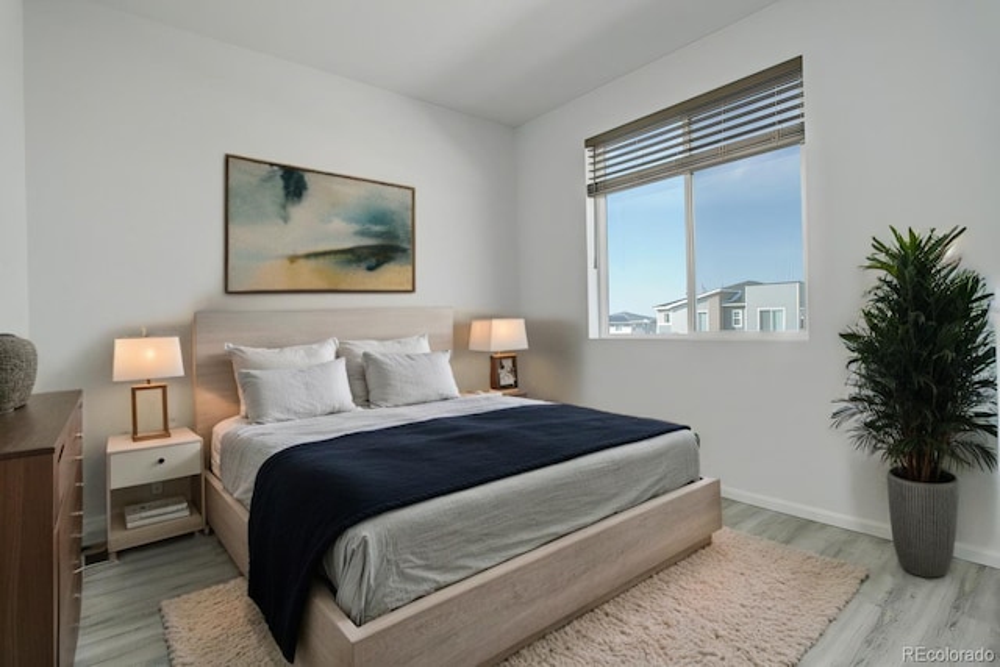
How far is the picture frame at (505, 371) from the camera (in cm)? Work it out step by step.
Edges: (504, 352), (504, 390)
Real span ≈ 32.2 cm
Span in the image = 390 - 352 = 38 px
Focal length ≈ 520 px
Distance from the camera = focal length * real span / span in the image = 520 * 32.2 / 38 = 440.6 cm
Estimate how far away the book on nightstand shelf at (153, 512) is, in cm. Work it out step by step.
Edges: (124, 518), (189, 505)
Real span ≈ 34.9 cm
Span in the image = sqrt((189 - 124)^2 + (518 - 505)^2) = 66 px
Distance from the camera = focal length * real span / span in the image = 520 * 34.9 / 66 = 275.0 cm
